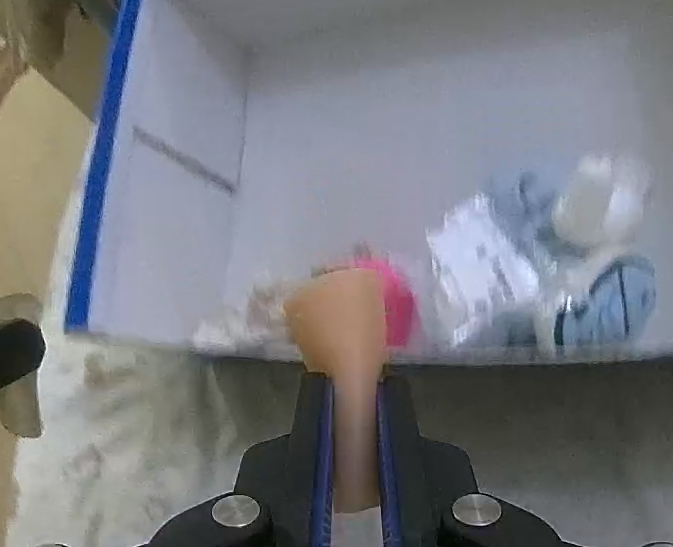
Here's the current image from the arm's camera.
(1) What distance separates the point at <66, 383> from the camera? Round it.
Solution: About 40 centimetres.
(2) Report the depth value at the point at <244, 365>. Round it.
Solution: About 35 centimetres.
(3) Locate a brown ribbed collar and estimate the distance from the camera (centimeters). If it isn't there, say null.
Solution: null
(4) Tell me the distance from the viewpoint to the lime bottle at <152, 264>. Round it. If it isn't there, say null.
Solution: null
